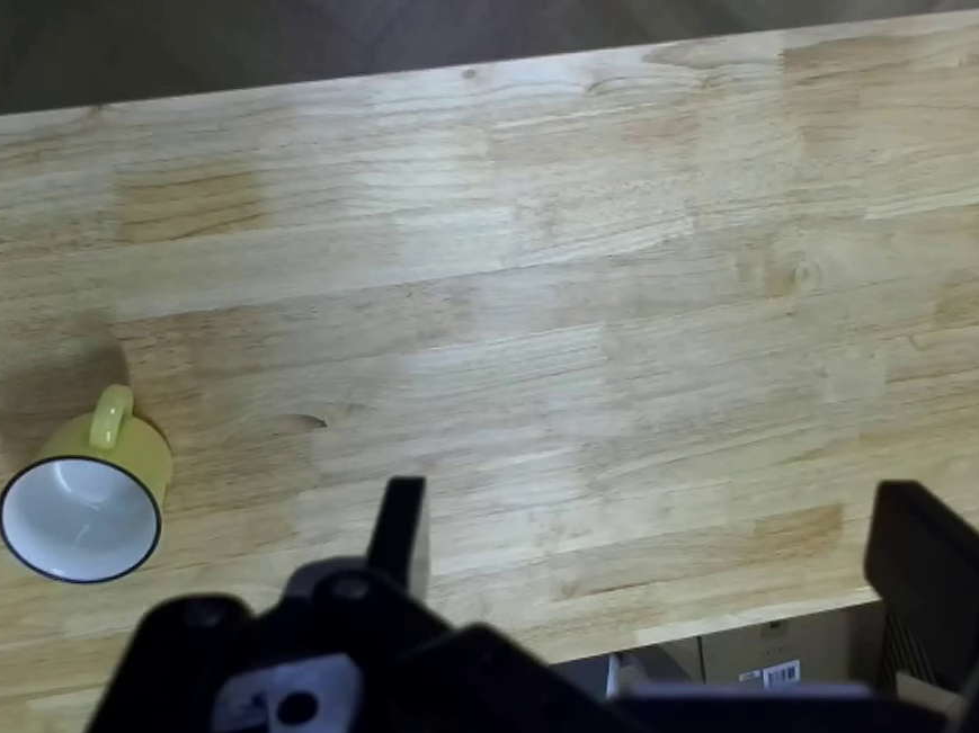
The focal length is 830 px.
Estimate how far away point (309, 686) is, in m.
0.113
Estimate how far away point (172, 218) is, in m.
0.543
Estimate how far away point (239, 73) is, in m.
1.289
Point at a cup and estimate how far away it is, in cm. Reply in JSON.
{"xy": [81, 502], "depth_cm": 59.6}
